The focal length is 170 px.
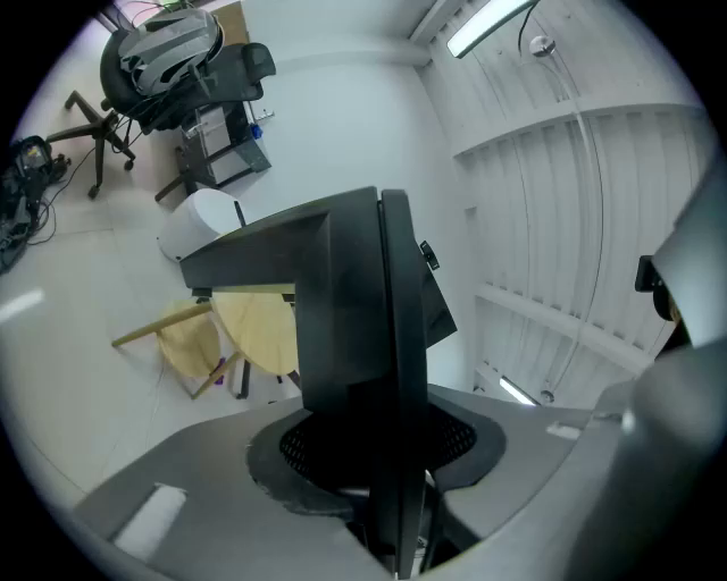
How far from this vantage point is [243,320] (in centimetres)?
41.2

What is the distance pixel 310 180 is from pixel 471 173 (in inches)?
67.69

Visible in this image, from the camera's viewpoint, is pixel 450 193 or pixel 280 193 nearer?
pixel 280 193

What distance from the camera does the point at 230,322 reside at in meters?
0.349

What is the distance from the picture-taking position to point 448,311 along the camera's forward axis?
3.894 ft

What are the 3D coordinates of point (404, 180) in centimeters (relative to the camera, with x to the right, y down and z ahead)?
(36.9, -105.1, 143.9)

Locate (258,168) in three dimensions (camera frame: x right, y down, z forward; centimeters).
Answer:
(-84.0, -96.3, 103.6)

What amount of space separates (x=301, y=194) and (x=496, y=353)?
3343mm

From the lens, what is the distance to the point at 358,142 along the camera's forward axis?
122.3 centimetres

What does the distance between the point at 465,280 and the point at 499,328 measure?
3.123ft

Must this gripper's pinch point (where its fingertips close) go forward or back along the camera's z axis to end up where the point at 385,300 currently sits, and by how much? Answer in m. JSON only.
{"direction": "back", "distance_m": 0.042}

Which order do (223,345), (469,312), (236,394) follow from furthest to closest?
(469,312) > (223,345) > (236,394)

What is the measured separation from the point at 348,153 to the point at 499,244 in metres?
1.850

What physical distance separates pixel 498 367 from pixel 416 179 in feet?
10.025

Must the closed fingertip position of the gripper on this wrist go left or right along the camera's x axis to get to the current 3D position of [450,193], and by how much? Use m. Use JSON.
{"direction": "right", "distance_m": 0.905}

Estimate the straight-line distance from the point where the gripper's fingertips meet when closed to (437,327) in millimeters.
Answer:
1188

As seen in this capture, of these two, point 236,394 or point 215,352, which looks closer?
point 215,352

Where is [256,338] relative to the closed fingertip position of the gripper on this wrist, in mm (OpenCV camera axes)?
(-327, 85, 329)

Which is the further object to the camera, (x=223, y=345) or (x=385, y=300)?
(x=223, y=345)

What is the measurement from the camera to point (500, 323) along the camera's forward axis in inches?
80.00

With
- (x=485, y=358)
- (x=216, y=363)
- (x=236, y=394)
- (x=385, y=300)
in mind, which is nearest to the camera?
(x=385, y=300)

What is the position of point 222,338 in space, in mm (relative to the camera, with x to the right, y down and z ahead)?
(-1020, 337, 980)

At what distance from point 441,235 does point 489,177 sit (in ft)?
2.735

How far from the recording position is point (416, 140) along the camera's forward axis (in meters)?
1.333

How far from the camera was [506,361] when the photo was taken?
2.104m

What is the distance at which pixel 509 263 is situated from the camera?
63.51 inches

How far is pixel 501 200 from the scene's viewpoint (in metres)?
1.377
